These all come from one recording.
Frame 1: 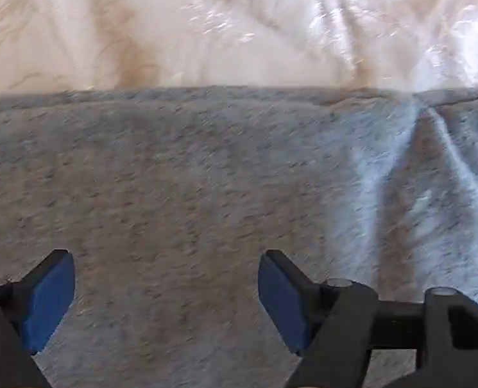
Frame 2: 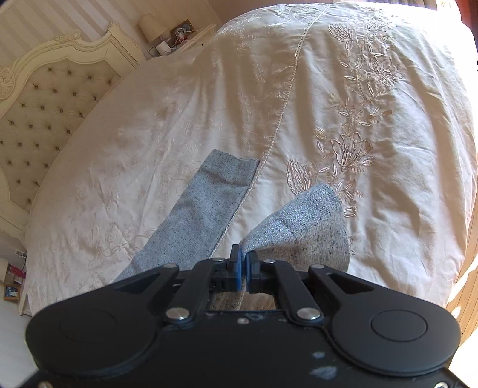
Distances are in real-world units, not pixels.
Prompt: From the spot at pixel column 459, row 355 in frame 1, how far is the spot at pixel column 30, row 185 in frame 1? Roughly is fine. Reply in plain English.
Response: I'd say 7 in.

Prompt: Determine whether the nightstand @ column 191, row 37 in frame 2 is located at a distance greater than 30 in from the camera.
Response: yes

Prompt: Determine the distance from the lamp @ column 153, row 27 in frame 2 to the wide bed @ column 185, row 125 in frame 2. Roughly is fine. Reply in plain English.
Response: Around 63 in.

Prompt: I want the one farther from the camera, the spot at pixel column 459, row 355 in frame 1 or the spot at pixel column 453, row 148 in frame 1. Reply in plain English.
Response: I think the spot at pixel column 453, row 148 in frame 1.

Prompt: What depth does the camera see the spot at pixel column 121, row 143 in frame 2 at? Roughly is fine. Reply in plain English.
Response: The spot at pixel column 121, row 143 in frame 2 sits about 31 in away.

